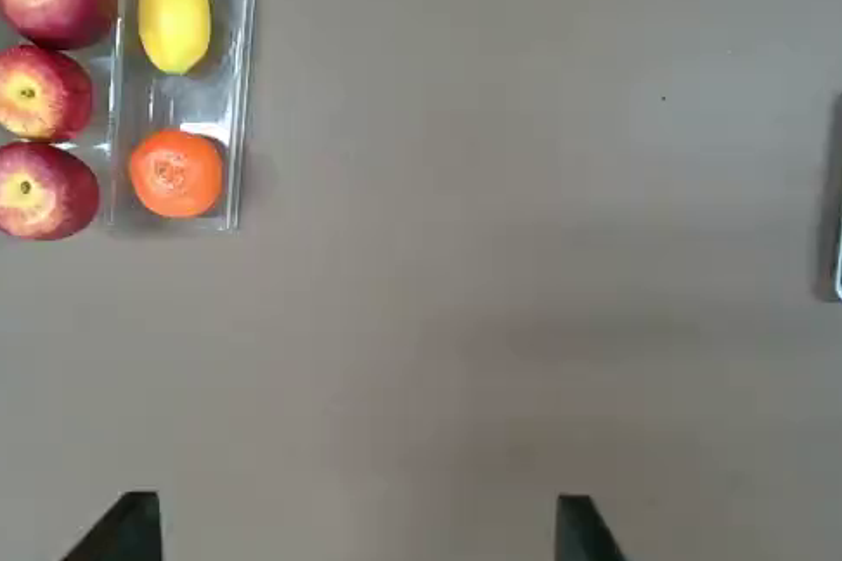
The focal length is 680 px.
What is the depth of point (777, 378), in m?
0.668
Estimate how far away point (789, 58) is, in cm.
61.7
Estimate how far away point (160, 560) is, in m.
0.141
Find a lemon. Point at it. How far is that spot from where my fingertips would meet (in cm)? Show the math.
Where the fingertips would meet: at (362, 504), depth ≈ 15.6 cm
Lemon: at (174, 4), depth ≈ 52.9 cm
Forward = object depth - fingertip depth = 52.9 - 15.6 = 37.3 cm
Right of the fingertips ≈ -16.9 cm
Down from the fingertips ≈ -27.4 cm
Distance = √(forward² + right² + down²) = √(37.3² + (-16.9)² + (-27.4)²) = 49.3 cm
